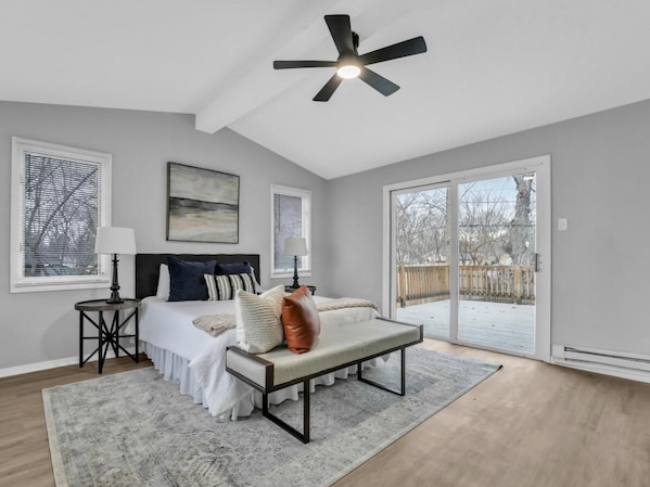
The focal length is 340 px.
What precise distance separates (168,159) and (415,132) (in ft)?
9.97

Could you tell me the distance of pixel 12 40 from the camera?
2.33 meters

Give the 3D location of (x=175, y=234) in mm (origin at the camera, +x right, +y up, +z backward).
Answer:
(-1862, 107, -4250)

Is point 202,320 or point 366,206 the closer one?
point 202,320

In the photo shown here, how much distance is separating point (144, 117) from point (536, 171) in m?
4.48

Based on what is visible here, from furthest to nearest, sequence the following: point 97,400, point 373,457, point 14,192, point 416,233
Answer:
point 416,233, point 14,192, point 97,400, point 373,457

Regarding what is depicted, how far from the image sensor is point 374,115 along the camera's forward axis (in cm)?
395

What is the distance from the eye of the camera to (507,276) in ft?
13.0

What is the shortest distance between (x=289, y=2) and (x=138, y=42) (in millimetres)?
1189

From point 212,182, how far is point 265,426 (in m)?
3.28

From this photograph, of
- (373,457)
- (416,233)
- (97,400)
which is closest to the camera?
(373,457)

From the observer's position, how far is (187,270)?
3831 millimetres

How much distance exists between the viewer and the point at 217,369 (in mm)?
2350

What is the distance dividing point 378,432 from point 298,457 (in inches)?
21.8

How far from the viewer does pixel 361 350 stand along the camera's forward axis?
2.47m

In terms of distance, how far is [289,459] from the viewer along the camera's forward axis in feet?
6.22

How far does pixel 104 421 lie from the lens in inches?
91.0

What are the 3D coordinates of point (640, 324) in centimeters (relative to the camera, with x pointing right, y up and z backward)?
(285, -73, -307)

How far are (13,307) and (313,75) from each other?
11.8ft

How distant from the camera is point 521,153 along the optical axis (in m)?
3.82

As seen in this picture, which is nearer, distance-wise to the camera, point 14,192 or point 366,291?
point 14,192

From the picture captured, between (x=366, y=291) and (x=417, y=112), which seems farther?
(x=366, y=291)

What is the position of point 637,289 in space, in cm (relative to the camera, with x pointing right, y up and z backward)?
(283, -41, -309)
